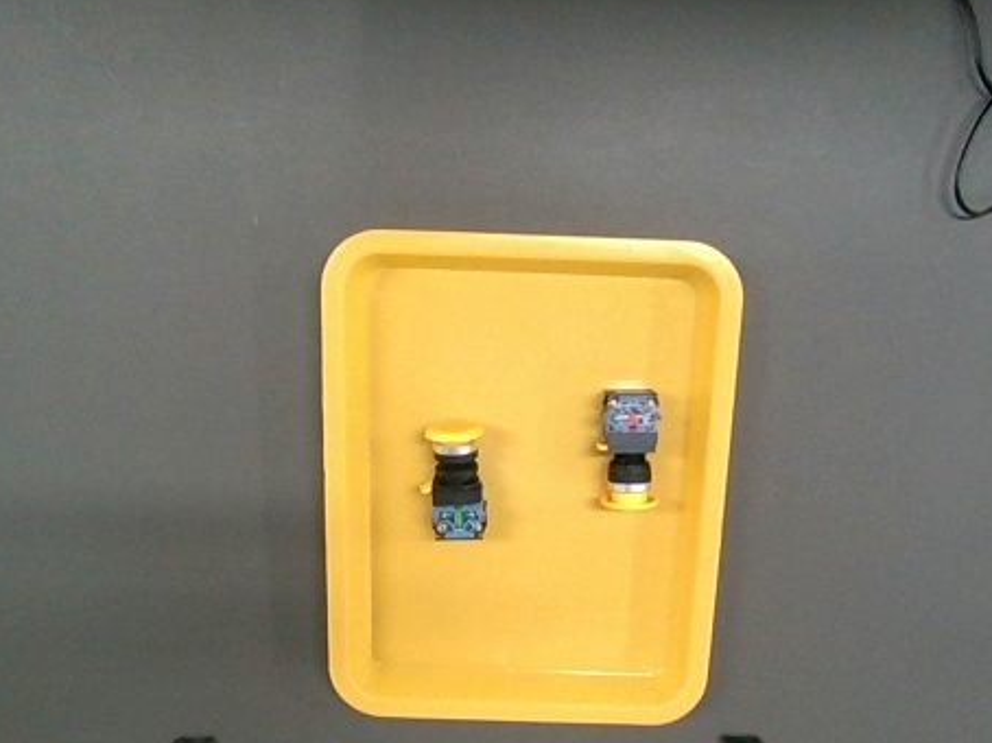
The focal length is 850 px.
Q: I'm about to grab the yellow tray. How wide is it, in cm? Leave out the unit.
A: 26.6
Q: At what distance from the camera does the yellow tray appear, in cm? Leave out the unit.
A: 61.3
